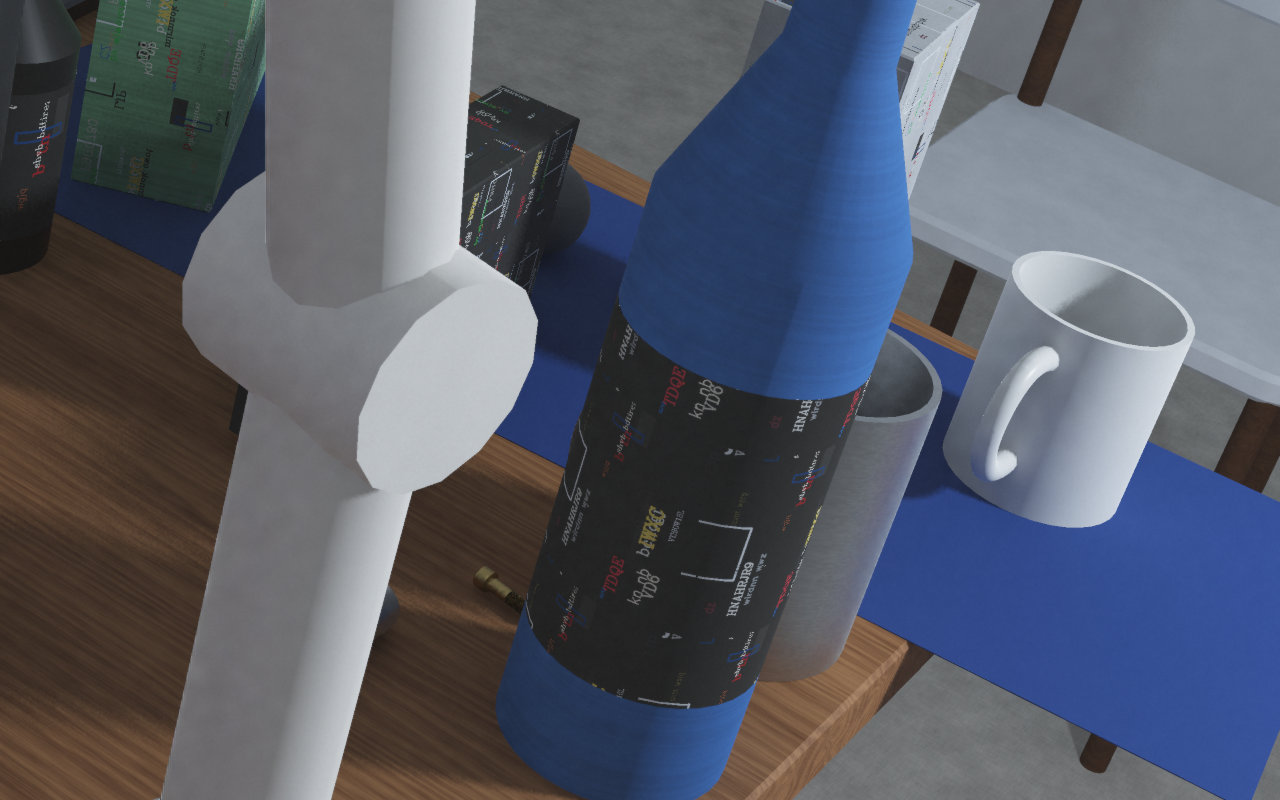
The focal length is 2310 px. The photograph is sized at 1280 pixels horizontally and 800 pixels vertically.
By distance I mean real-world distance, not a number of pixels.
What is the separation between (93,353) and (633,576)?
0.273 metres

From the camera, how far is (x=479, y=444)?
51.3cm

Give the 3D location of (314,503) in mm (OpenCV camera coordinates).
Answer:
(-71, 23, 506)

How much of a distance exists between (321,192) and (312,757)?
15.3 cm

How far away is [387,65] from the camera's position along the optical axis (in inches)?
17.31

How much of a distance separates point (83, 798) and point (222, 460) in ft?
0.602

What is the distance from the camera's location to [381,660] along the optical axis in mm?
733

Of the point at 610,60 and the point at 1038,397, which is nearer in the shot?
the point at 1038,397

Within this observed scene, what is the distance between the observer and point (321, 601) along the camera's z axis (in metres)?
0.520

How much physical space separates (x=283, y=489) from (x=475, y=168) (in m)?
0.361

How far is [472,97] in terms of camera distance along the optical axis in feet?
3.697

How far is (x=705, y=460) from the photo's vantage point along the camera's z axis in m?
0.641

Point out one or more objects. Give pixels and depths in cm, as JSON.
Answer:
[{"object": "mug", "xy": [1066, 388], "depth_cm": 89.1}]

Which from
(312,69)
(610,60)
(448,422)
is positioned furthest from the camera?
(610,60)

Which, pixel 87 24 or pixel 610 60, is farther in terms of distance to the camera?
pixel 610 60

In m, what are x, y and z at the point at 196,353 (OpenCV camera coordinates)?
(-0.165, -0.017, 0.859)

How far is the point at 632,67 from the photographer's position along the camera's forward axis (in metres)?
3.503

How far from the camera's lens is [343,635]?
0.529 meters
